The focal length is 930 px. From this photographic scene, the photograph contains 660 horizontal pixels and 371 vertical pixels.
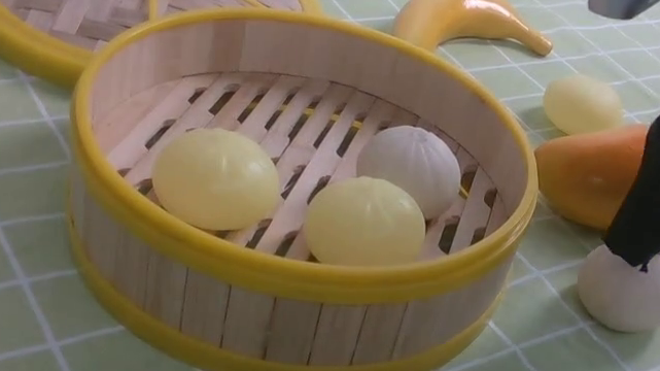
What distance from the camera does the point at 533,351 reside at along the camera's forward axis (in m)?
0.44

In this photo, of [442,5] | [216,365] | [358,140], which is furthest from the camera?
[442,5]

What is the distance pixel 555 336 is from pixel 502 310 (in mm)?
29

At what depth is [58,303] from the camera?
0.41 meters

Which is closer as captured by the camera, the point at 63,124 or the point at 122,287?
the point at 122,287

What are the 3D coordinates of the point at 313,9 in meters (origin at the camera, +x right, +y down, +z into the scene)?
(-0.011, -0.120, 0.647)

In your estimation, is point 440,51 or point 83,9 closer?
point 83,9

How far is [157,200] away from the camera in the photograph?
16.72 inches

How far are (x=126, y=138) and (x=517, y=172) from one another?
0.641 feet

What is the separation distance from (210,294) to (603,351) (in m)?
0.20

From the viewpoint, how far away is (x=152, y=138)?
473mm

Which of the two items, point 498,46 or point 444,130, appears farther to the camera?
point 498,46

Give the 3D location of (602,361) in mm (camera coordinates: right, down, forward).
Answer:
(134, 87, 445)

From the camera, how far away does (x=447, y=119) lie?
0.53 m

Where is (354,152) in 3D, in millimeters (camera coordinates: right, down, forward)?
(13, -18, 503)

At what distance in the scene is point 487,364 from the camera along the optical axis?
0.43m

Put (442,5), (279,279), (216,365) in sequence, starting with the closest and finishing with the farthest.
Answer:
1. (279,279)
2. (216,365)
3. (442,5)

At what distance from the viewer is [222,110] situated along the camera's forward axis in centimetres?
50.9

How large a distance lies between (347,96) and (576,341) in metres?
0.20

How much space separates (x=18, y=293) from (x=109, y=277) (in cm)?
4.1

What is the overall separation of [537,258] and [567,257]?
0.02 meters

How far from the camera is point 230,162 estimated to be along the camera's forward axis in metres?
0.42

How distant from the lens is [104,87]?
1.484 feet
